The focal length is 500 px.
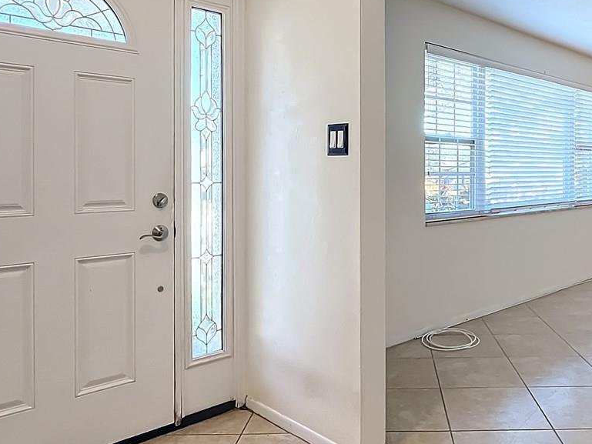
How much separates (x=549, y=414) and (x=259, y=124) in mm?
2054

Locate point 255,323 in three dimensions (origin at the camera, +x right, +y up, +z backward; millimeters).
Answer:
(-172, -512, -2674)

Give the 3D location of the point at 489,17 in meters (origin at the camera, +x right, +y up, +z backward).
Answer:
(1.62, 1.70, -3.87)

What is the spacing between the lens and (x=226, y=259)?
2675 mm

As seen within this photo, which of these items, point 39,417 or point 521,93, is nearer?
point 39,417

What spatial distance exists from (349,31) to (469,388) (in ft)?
6.63

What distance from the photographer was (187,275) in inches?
101

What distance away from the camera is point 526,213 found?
4.39 m

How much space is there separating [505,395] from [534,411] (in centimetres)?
22

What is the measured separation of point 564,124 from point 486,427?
371 cm

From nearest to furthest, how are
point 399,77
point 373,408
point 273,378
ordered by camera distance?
1. point 373,408
2. point 273,378
3. point 399,77

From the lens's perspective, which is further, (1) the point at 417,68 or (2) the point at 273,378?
(1) the point at 417,68

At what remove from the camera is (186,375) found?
260 cm

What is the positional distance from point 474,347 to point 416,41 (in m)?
2.22

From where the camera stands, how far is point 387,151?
342 cm

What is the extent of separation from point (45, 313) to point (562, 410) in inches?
94.5

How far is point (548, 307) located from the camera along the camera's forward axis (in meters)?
4.28

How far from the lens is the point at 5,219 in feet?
7.15

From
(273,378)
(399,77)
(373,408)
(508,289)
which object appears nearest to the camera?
(373,408)

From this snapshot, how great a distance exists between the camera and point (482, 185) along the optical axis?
4.00m

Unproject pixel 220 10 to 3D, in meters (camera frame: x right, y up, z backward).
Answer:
(-0.34, 1.05, -2.58)

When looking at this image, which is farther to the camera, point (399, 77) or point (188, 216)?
point (399, 77)

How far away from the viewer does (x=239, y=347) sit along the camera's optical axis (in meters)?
2.73
